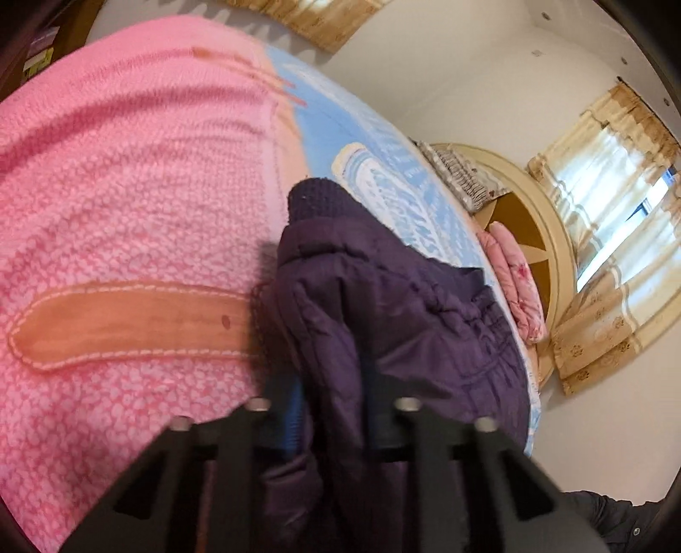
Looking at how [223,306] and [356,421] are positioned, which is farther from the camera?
[223,306]

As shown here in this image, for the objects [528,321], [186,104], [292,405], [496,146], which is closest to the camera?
[292,405]

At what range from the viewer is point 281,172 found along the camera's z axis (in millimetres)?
249

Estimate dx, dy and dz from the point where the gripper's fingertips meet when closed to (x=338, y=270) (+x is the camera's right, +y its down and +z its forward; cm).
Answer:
(0.3, -4.5, -0.3)

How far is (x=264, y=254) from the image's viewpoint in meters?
0.18

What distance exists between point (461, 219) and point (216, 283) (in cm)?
105.4

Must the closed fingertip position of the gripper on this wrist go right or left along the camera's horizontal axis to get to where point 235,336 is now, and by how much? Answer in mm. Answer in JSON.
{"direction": "left", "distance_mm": 51}

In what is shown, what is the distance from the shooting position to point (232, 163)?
0.20 metres

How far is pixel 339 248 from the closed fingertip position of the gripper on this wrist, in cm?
5.8

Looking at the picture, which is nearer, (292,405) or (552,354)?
(292,405)

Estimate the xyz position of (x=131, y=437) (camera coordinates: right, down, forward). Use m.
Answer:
(-0.084, 0.061, 0.073)

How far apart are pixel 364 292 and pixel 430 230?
45.2 centimetres

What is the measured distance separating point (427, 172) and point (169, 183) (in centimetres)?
115.6

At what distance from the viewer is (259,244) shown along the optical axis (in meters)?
0.18

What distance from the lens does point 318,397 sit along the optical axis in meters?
0.10

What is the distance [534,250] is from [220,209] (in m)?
1.65

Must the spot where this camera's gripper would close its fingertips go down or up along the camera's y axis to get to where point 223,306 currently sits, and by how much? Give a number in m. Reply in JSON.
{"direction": "up", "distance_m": 0.027}

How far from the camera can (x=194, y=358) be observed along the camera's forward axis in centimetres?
11.1

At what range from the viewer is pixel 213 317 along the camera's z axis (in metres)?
0.13

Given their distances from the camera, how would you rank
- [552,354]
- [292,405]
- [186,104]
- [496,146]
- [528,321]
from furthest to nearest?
[496,146], [552,354], [528,321], [186,104], [292,405]

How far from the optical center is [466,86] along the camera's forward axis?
1591mm

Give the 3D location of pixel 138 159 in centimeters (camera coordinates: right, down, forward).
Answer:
(-13.6, -9.3, 12.9)

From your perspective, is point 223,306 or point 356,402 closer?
point 356,402

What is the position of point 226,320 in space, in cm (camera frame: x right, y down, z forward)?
(-5.7, 1.5, 13.2)

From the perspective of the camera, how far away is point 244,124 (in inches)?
9.61

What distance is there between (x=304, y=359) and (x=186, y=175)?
6.29 inches

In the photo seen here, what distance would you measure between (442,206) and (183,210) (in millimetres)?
826
